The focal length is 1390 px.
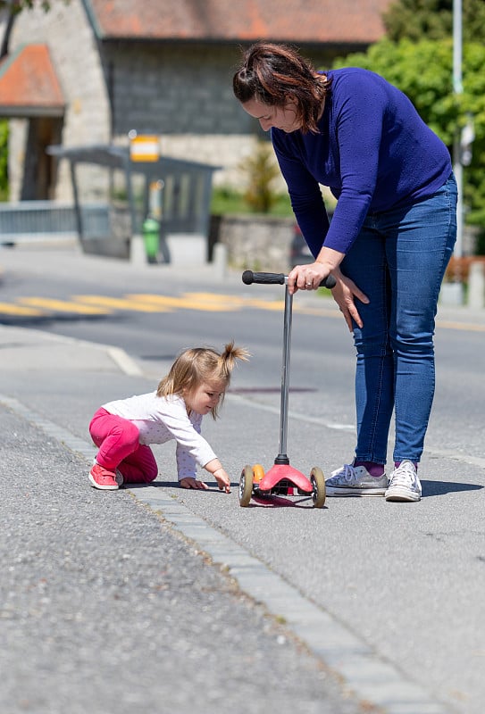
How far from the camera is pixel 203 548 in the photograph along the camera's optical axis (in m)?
4.37

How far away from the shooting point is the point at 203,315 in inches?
834

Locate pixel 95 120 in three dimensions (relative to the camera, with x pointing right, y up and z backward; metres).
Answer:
(-4.65, 7.46, -43.84)

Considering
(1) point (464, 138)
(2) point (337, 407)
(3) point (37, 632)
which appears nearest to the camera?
(3) point (37, 632)

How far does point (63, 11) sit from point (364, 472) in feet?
138

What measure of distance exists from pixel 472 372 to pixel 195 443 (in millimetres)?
7219

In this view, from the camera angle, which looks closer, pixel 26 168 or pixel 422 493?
pixel 422 493

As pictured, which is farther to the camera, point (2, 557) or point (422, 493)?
point (422, 493)

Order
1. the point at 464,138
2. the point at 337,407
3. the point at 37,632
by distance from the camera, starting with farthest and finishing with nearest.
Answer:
the point at 464,138 → the point at 337,407 → the point at 37,632

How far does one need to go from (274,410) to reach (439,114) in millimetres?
19754

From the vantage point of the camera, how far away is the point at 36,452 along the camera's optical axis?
6551mm

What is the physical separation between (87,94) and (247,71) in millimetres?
40045

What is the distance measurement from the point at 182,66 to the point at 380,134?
39.9 m

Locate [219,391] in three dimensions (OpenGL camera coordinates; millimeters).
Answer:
(-90, -134, -5402)

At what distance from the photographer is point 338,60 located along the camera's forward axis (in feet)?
113

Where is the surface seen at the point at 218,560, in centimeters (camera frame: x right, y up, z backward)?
(-7, -62, -421)

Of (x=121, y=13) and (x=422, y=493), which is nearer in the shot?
(x=422, y=493)

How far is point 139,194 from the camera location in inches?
1359

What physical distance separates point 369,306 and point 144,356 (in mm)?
8909

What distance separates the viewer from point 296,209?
5500 mm

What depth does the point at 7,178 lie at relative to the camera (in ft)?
168

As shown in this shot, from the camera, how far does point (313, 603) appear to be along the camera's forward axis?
3725 millimetres

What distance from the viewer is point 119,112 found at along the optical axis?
143 ft
